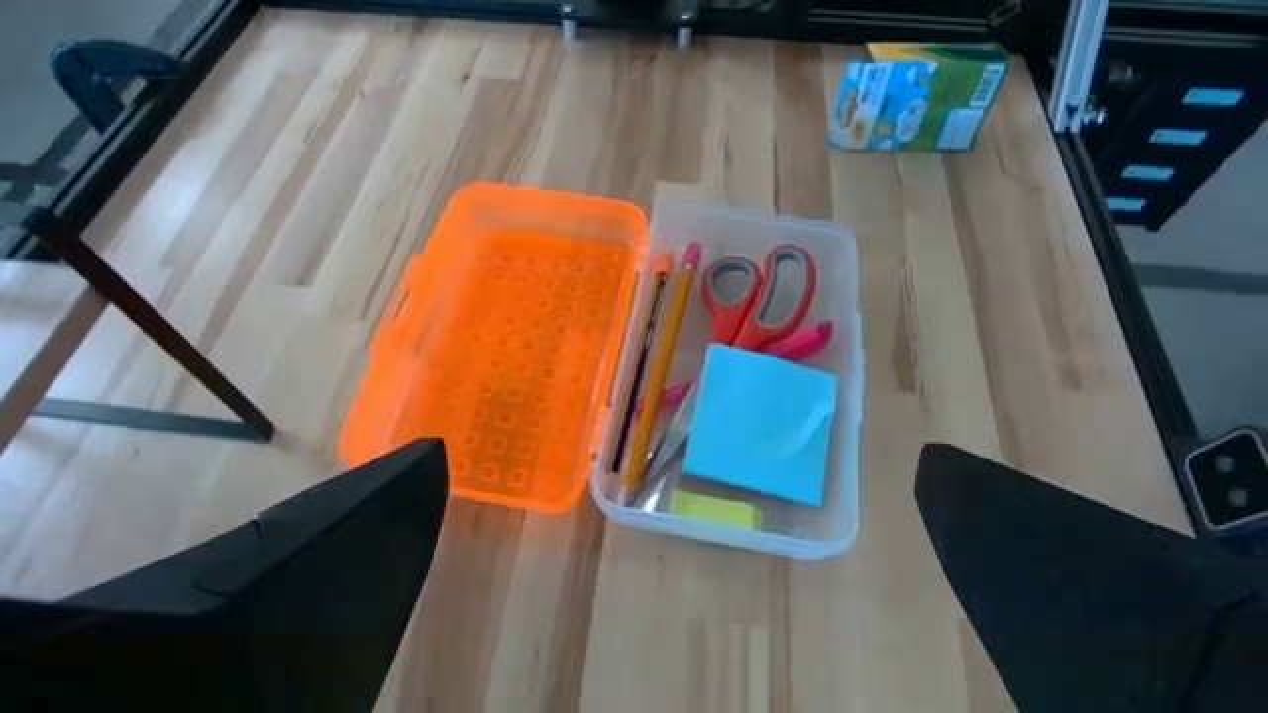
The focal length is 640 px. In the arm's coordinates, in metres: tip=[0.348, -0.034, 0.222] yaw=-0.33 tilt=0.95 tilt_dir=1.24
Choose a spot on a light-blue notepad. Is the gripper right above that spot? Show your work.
Light-blue notepad: pixel (759, 436)
Going straight down, the gripper lands at: (664, 686)
Gap right in the picture ≈ 0.056 m
Gap up in the picture ≈ 0.122 m
Picture right, in the arm's axes = (cos(yaw), sin(yaw)) = (cos(-0.33), sin(-0.33)) = (0.946, -0.324)
Picture up, in the arm's axes = (-sin(yaw), cos(yaw)) = (0.324, 0.946)
Move = gap right · picture right + gap up · picture up = 0.056 · (0.946, -0.324) + 0.122 · (0.324, 0.946) = (0.093, 0.097) m
Target = tip + move = (0.348, -0.034) + (0.093, 0.097) = (0.441, 0.063) m
Distance to move = √(0.093² + 0.097²) = 0.134 m
Lined up (within 0.02 m)? 0.134 ≥ 0.02, so no
